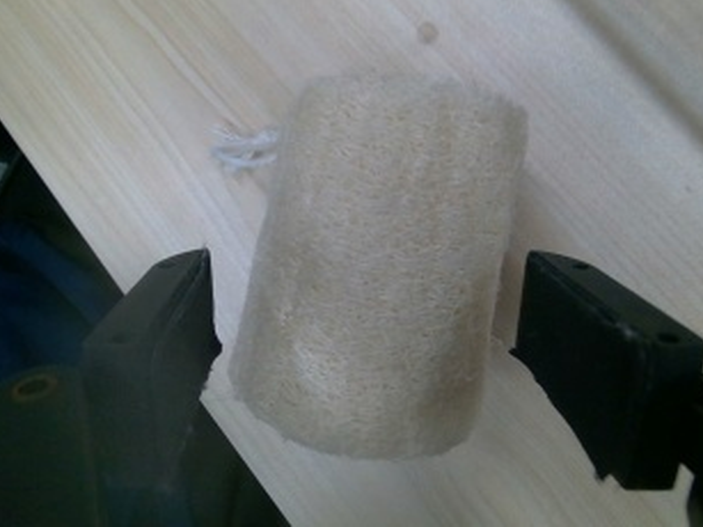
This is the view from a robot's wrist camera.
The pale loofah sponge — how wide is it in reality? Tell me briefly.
Somewhere near 0.053 m.
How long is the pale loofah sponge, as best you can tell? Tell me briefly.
Best guess, 0.079 m.
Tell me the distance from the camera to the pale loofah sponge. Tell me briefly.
Roughly 0.104 m.
